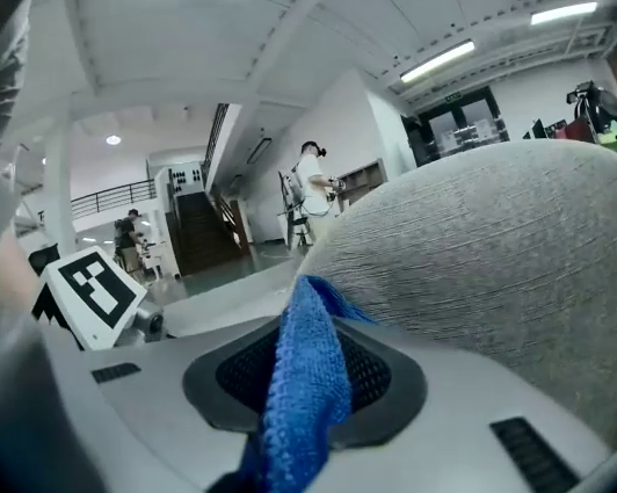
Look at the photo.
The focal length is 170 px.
* **range to the spot at pixel (289,102) (meters):** 2.32
* **range to the spot at pixel (363,99) (meters):** 1.94
* **range to the spot at pixel (455,111) (meters):** 2.66
* **range to the spot at pixel (464,147) (meters):** 2.86
* **range to the spot at pixel (377,93) (meters):** 2.09
* **range to the spot at pixel (320,104) (meters):** 2.51
